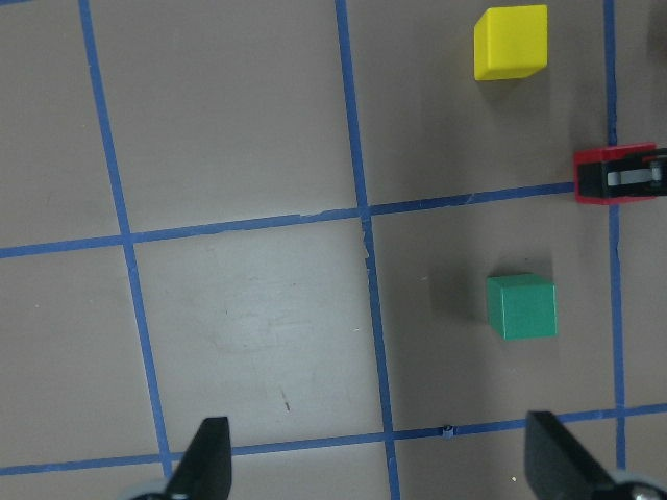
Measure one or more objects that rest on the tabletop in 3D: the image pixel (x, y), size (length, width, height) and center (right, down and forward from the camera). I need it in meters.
- yellow cube: [511, 42], [0.055, 0.053, 0.049], [0.153, -0.180, 0.426] m
- green cube: [523, 305], [0.054, 0.054, 0.049], [0.176, 0.051, 0.461] m

